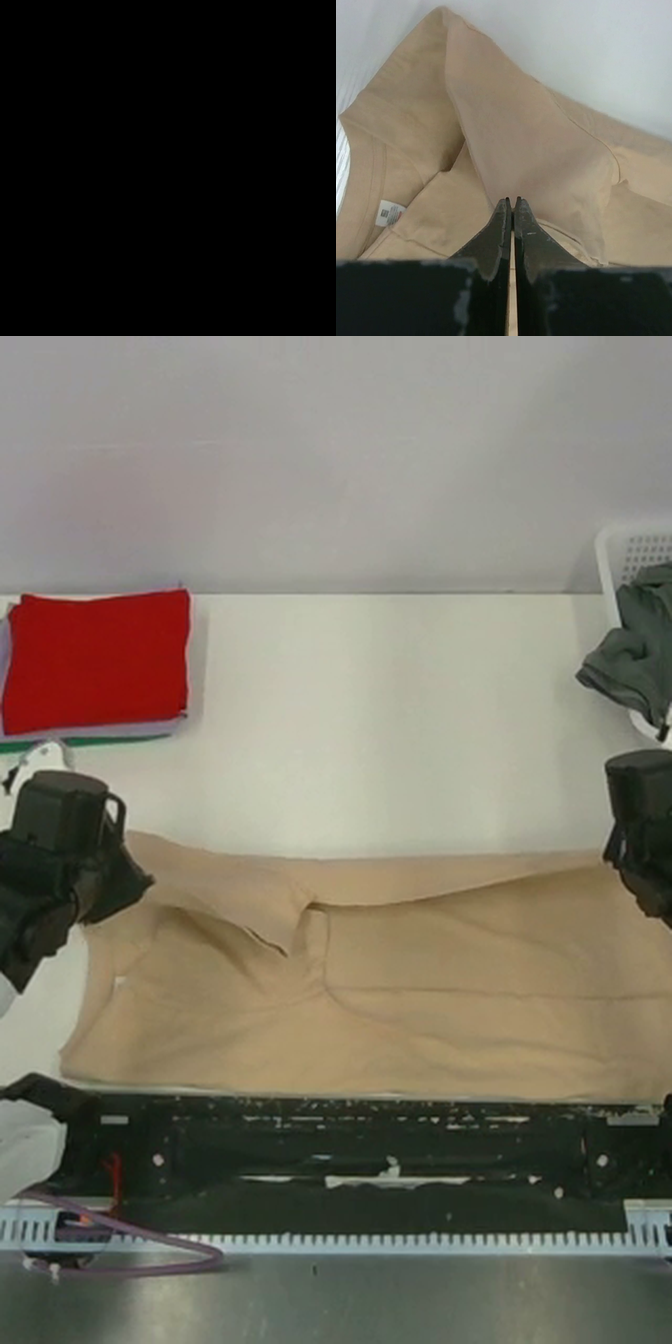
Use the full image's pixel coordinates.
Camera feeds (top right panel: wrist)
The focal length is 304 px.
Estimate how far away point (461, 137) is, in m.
0.29
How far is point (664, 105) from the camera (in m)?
0.37
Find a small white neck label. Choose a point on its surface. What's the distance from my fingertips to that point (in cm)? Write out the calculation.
Where the fingertips would meet: pixel (514, 206), depth ~ 14.9 cm
Small white neck label: pixel (389, 212), depth ~ 28.2 cm
Ahead = object depth - fingertip depth = 28.2 - 14.9 = 13.3 cm
Right of the fingertips ~ -11.8 cm
Down from the fingertips ~ 2.2 cm
Straight-line distance = sqrt(ahead**2 + right**2 + down**2) = sqrt(13.3**2 + (-11.8)**2 + 2.2**2) = 17.9 cm
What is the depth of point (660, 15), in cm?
34.9
